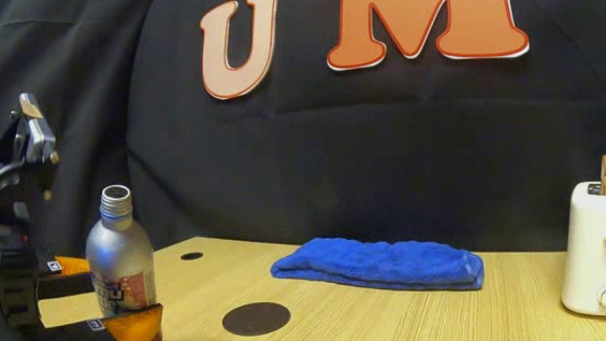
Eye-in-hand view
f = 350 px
> Check which of pixel (335, 124) and pixel (514, 209) is farther from the camera.
pixel (335, 124)
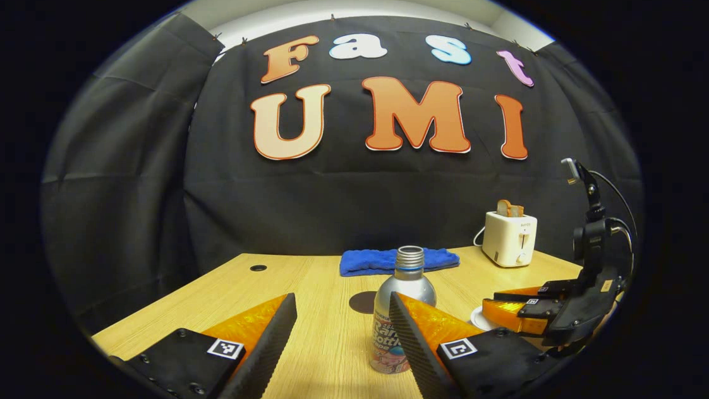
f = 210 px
> Check which of pixel (171, 227) and pixel (436, 317) is farther from the camera.
pixel (171, 227)
